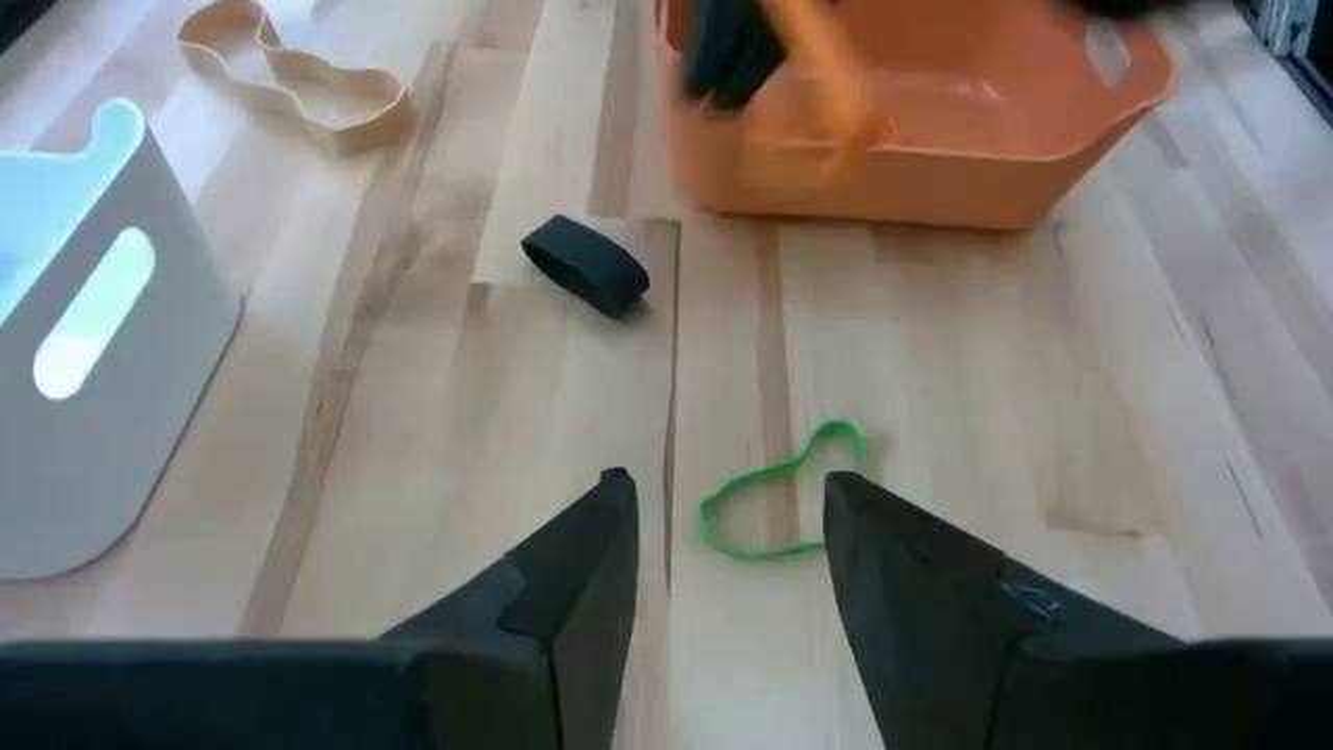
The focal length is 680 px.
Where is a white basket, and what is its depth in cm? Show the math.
Pixel: (117, 301)
Endpoints: (120, 101), (120, 536)
Apparent size = 536 - 101 = 435 px
Actual size: about 13.8 cm
Distance = focal length * actual size / apparent size = 680 * 13.8 / 435 = 21.6 cm
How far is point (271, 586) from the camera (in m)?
0.210
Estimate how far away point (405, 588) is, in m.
0.212
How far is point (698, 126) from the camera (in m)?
0.266
